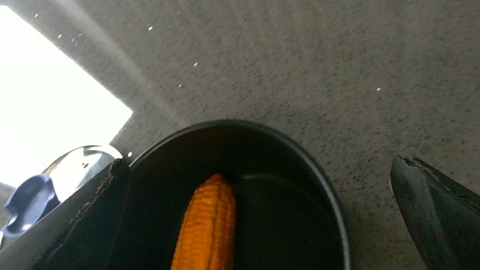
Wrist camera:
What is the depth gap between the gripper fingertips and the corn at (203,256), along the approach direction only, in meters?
0.072 meters

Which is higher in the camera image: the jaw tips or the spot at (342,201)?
the jaw tips

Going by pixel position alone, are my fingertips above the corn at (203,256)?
yes

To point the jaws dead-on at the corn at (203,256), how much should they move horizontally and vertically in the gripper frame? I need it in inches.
left 0.9 inches / down 6.3 inches

